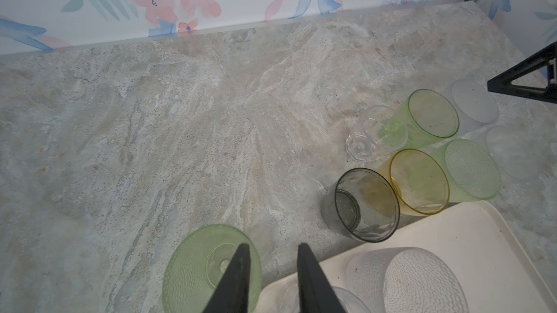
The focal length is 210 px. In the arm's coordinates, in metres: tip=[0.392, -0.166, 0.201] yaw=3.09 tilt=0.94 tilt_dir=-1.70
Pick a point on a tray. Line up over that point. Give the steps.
Tray: pixel (466, 235)
Spot straight below the gripper: (260, 250)
Error right in the picture ≈ 0.301 m
Error up in the picture ≈ 0.015 m
Picture right, in the arm's axes = (cos(yaw), sin(yaw)) = (cos(3.09), sin(3.09)) = (-0.999, 0.052)
Picture up, in the arm's axes = (-sin(yaw), cos(yaw)) = (-0.052, -0.999)
Move = error right * picture right + error up * picture up = 0.301 * (-0.999, 0.052) + 0.015 * (-0.052, -0.999) = (-0.301, 0.001) m
Goal = tip + move = (0.392, -0.166) + (-0.301, 0.001) = (0.091, -0.165) m
Length of the move = sqrt((-0.301)^2 + 0.001^2) = 0.301 m
Lined up to begin with (within 0.02 m)? 0.301 >= 0.02, so no
